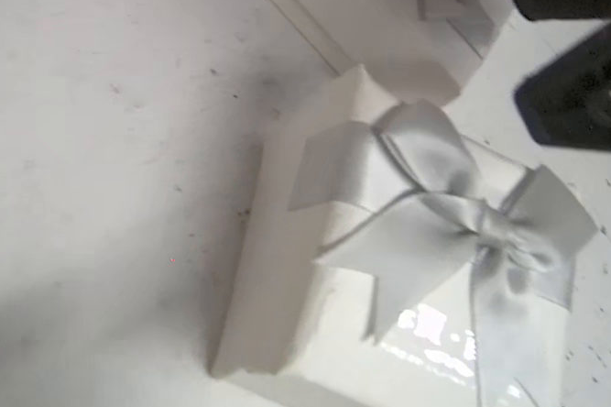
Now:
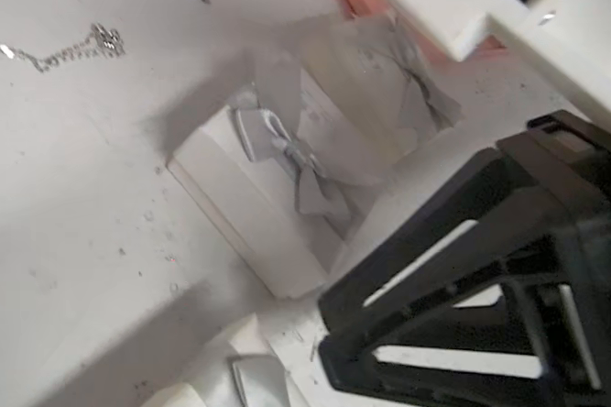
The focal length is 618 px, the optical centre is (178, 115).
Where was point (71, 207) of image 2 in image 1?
[154, 23]
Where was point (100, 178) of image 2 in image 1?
out of view
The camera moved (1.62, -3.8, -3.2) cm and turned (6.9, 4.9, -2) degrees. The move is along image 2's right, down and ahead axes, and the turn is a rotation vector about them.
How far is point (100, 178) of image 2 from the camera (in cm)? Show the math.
Match in image 1: out of view, so can't triangulate
Depth by eye ≈ 25.3 cm
